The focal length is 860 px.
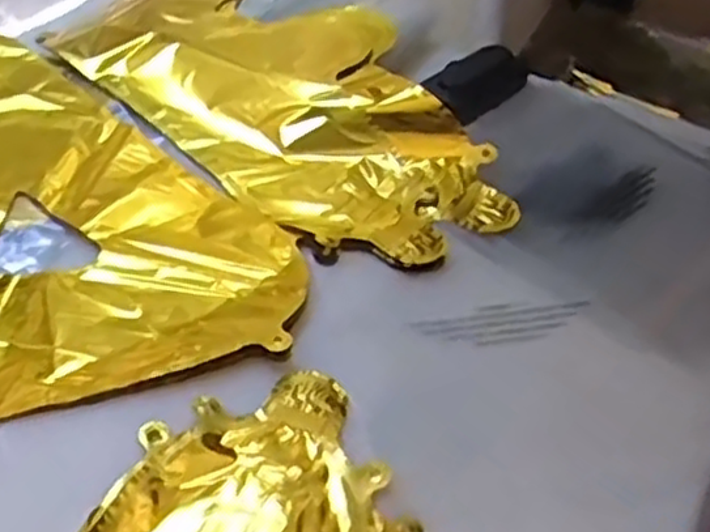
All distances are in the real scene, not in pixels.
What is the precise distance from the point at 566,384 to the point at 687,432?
0.063m

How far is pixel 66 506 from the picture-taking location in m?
0.424

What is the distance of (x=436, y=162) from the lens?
0.616 metres

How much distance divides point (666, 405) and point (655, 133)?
28.0cm

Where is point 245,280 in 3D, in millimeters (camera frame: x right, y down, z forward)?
(-66, 9, 518)

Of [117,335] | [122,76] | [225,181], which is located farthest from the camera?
[122,76]

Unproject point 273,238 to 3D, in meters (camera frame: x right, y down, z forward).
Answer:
(-0.052, -0.017, 0.548)

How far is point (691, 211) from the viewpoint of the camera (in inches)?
24.10

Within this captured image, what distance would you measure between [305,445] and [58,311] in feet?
0.534

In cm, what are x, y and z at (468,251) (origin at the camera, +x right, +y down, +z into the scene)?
(7.2, -1.0, 56.0)

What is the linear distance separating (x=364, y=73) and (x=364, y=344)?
0.806 ft

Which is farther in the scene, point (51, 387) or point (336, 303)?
point (336, 303)

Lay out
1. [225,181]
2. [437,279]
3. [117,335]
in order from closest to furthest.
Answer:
1. [117,335]
2. [437,279]
3. [225,181]

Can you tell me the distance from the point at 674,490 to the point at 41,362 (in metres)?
0.332

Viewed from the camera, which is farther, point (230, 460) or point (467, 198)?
point (467, 198)

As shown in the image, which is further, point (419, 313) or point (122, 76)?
point (122, 76)

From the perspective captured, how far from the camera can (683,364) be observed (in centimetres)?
50.6

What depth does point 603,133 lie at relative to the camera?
676 mm

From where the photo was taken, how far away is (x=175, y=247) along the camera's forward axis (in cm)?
52.8

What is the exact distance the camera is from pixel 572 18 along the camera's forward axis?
983 millimetres

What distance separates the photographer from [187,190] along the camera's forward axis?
0.568m

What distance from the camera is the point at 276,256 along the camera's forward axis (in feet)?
1.757

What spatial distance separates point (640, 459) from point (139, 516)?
25.7cm
